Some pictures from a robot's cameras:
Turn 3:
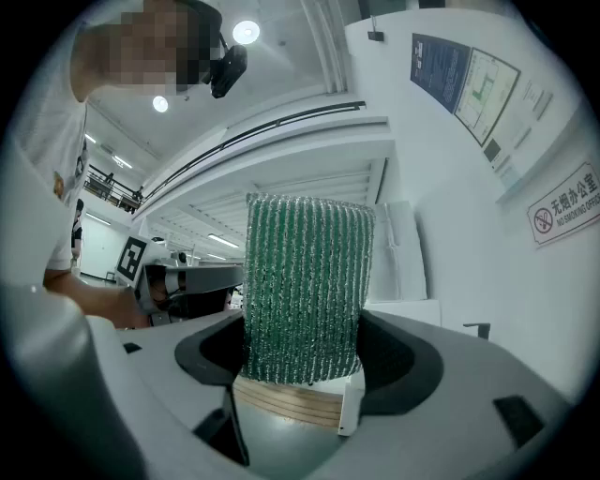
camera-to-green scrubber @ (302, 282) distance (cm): 9
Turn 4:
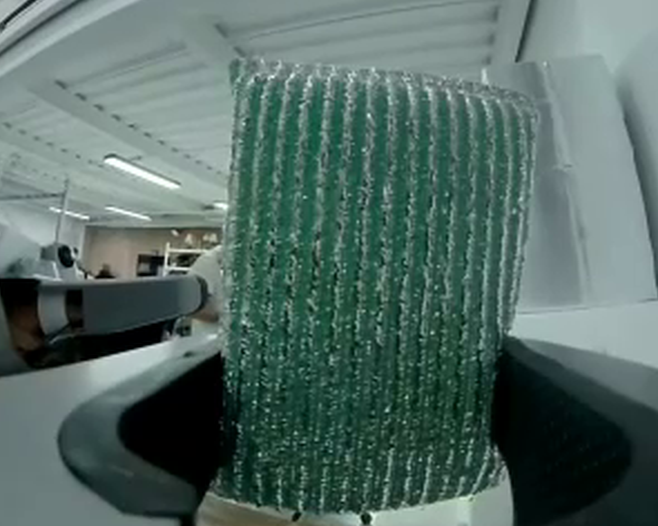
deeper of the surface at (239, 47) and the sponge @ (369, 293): surface at (239, 47)
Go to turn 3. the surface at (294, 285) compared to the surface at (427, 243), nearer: surface at (294, 285)
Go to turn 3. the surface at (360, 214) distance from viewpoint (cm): 10
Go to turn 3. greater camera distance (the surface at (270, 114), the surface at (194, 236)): surface at (194, 236)
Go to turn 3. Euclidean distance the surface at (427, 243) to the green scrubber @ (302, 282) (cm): 102
